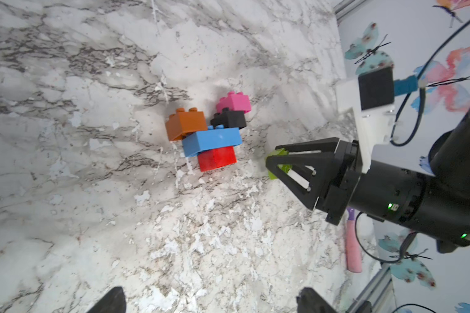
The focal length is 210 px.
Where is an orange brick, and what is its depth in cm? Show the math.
Pixel: (186, 123)
Edges: (166, 127), (204, 116)
Apparent size = sqrt((204 - 166)**2 + (127 - 116)**2) = 40 px
True size ~ 4.2 cm
Distance = focal length * true size / apparent size = 210 * 4.2 / 40 = 22.1 cm
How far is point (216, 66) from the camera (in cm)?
28.8
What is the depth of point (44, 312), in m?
0.151
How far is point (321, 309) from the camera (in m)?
0.075
